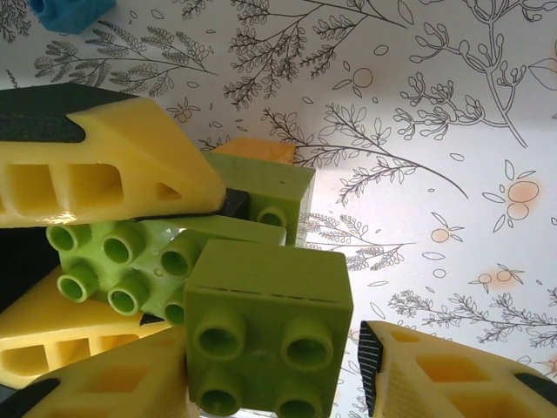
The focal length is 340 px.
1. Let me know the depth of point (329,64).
16 cm
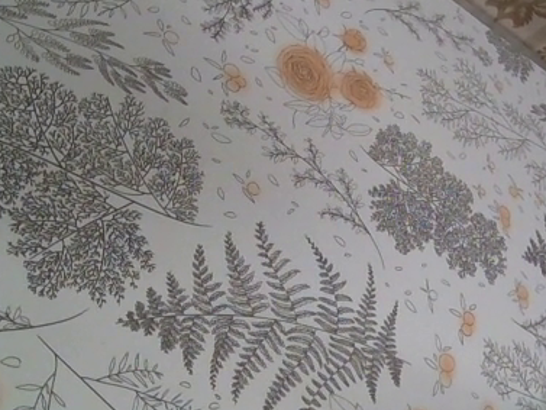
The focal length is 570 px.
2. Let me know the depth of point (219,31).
34 cm
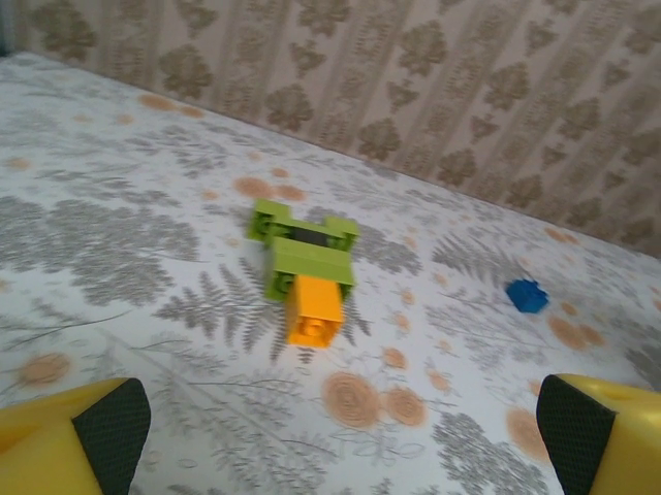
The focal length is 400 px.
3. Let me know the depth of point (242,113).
56 cm
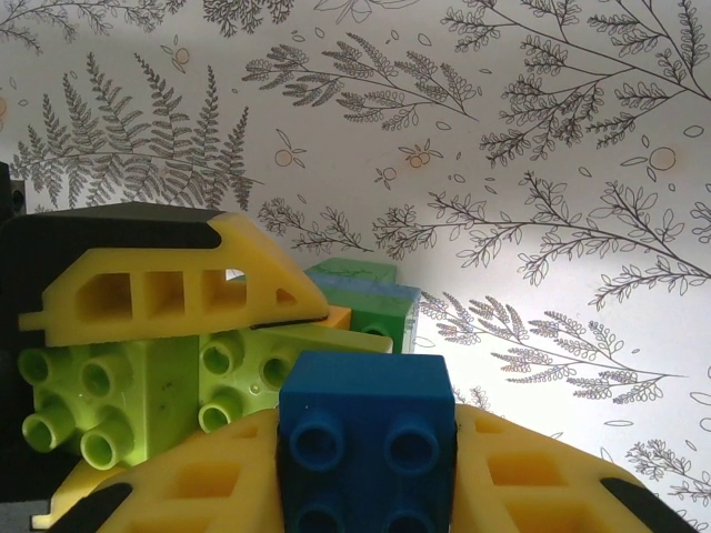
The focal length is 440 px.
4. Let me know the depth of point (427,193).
19 cm
